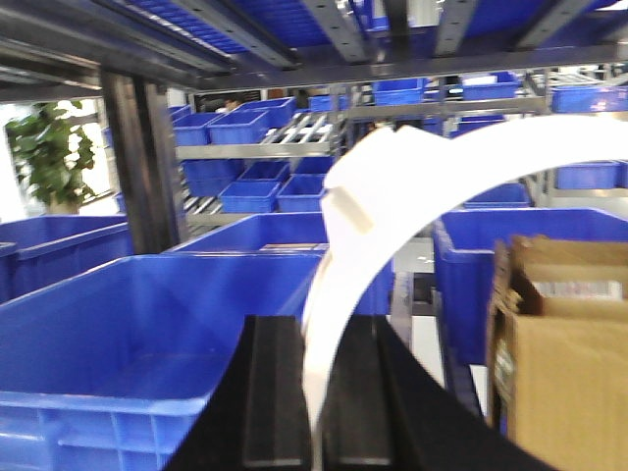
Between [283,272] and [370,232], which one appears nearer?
[370,232]

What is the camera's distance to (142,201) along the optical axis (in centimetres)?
87.6

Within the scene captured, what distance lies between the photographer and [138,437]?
0.287 m

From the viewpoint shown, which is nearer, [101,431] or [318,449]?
[318,449]

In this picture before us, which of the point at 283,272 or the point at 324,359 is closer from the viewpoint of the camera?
the point at 324,359

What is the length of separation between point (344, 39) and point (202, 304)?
1.534ft

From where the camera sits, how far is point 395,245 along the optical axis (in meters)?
0.101

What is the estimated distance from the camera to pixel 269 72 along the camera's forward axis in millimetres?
989

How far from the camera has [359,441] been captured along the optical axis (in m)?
0.077

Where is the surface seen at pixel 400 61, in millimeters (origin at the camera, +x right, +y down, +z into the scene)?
(174, -306, 931)

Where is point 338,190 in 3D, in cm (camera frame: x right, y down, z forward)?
(0.6, -0.7, 11.1)

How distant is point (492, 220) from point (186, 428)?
0.960 meters

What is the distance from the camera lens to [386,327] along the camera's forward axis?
0.106 m

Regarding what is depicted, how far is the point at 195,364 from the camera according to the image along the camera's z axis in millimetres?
669

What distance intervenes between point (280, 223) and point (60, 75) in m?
0.500

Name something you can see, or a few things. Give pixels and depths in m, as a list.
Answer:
- cardboard box (559,343): 0.325 m

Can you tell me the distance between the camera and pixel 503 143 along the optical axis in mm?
100

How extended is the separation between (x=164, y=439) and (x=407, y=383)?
0.816ft
